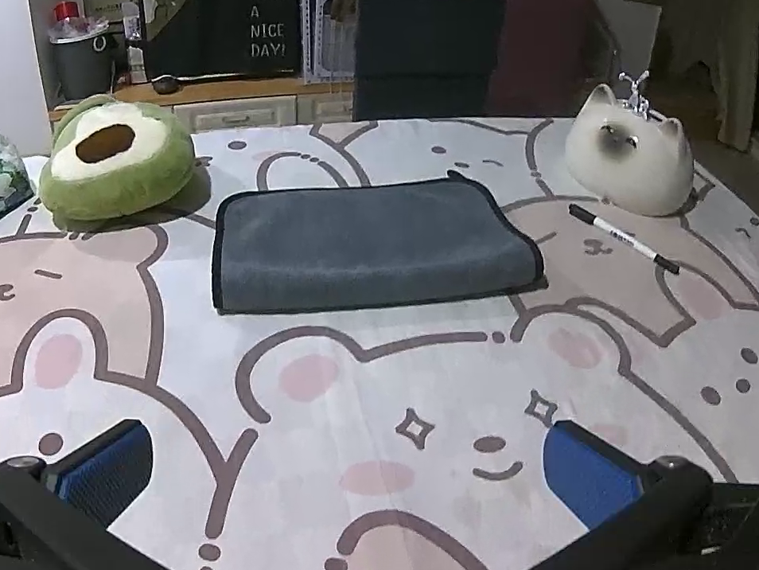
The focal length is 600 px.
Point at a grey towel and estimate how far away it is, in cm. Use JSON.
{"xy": [372, 248], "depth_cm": 55.3}
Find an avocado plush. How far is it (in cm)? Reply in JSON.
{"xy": [114, 168], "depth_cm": 55.4}
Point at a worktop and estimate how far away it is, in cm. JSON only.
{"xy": [269, 423], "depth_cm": 41.7}
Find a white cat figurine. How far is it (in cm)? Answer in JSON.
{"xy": [627, 160], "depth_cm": 62.8}
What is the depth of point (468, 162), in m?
0.726
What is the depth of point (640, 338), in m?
0.491
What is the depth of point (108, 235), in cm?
58.8
